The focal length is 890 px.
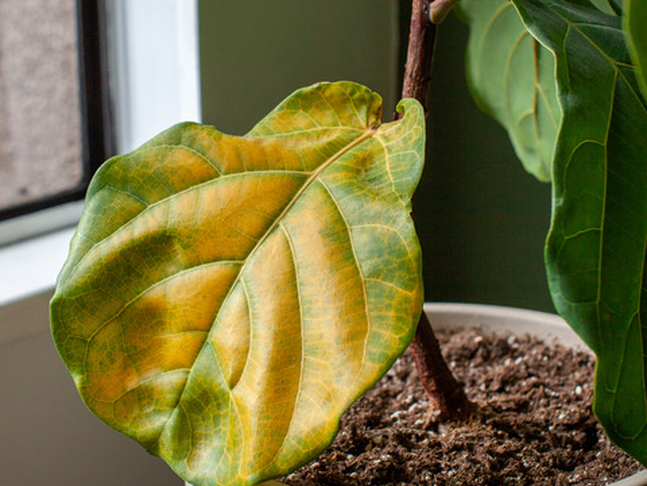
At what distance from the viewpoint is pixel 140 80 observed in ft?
3.47

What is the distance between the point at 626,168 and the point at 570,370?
0.36 m

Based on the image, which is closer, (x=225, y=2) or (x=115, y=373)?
(x=115, y=373)

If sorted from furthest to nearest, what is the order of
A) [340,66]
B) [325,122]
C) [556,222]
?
[340,66] > [325,122] > [556,222]

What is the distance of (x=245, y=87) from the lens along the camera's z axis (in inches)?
41.1

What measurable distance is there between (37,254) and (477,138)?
0.62m

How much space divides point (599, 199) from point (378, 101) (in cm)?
20

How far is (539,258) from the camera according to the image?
1.24 metres

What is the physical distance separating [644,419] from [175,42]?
67 centimetres

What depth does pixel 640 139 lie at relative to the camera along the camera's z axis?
0.52 metres

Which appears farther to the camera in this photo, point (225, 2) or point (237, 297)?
point (225, 2)

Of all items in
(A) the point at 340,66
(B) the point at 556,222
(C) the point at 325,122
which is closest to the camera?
(B) the point at 556,222

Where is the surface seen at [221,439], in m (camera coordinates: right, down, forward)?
(-0.06, 0.12, 0.56)

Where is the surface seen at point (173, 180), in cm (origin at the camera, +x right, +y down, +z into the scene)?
(-10, -4, 59)

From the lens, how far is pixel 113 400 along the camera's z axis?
56cm

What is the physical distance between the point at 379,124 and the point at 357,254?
0.44 ft

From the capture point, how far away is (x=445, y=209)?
133cm

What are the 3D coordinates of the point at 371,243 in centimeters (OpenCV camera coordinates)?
(3, 0, 55)

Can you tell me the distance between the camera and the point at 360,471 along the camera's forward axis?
660 mm

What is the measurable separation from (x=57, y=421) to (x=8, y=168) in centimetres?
35

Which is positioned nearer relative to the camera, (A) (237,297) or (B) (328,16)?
(A) (237,297)

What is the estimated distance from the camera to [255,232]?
575 millimetres

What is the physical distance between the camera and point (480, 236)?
51.2 inches
